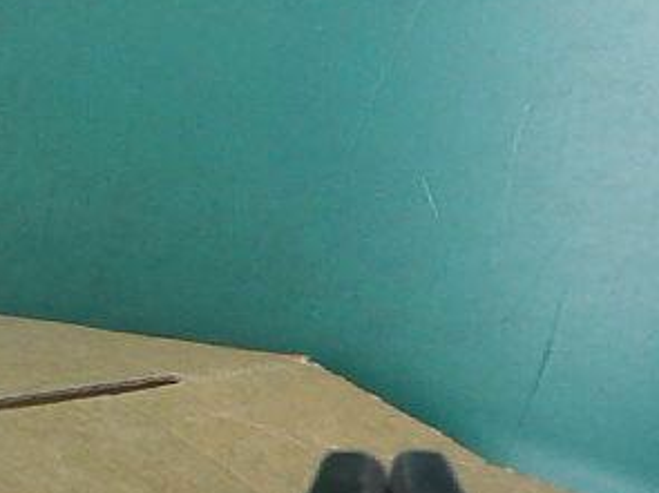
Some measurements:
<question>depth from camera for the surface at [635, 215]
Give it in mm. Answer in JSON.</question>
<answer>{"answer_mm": 281}</answer>
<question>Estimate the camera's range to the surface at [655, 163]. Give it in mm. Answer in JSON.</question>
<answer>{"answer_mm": 279}</answer>
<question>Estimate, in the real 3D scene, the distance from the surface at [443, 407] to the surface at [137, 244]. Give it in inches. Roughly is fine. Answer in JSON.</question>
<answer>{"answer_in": 4}</answer>
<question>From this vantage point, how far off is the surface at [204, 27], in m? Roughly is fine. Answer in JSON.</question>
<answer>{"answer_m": 0.34}</answer>
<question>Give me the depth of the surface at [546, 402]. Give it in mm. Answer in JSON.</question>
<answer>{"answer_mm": 288}</answer>
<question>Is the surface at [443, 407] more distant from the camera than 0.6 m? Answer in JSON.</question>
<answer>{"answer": false}</answer>
